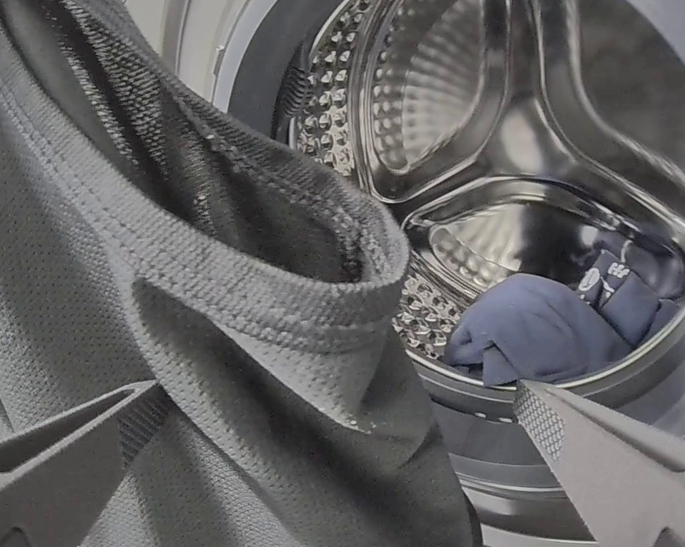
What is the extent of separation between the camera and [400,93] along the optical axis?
455 millimetres

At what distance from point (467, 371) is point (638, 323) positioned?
0.18 m

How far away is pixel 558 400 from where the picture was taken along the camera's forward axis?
87mm

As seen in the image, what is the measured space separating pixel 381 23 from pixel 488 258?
1.140ft

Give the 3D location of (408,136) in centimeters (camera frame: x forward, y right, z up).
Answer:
(47.3, 9.1, 18.3)

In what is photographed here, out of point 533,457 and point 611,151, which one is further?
point 611,151

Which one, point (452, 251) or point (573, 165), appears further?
point (452, 251)

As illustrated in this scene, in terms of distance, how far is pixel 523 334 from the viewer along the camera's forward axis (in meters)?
0.27

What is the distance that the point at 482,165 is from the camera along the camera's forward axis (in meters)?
0.41

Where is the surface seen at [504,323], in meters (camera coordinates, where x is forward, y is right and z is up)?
(0.275, 0.123, -0.041)

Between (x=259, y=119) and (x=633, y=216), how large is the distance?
384 mm

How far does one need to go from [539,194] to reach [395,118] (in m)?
0.22

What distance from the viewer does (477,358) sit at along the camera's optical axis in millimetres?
319

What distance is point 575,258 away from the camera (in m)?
0.44

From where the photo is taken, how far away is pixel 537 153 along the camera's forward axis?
35.9 centimetres

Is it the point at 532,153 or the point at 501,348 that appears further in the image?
the point at 532,153

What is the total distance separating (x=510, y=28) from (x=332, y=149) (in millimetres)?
281

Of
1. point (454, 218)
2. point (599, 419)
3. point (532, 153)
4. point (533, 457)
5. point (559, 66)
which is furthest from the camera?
point (454, 218)

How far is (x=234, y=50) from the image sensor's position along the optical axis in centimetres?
18.2

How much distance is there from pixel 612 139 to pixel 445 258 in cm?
27.7

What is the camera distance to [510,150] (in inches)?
14.84

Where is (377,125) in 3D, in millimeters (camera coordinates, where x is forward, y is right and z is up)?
(500, 51, 211)

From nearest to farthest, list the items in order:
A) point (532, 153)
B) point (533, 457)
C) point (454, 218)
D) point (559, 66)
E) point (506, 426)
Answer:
point (533, 457)
point (506, 426)
point (559, 66)
point (532, 153)
point (454, 218)
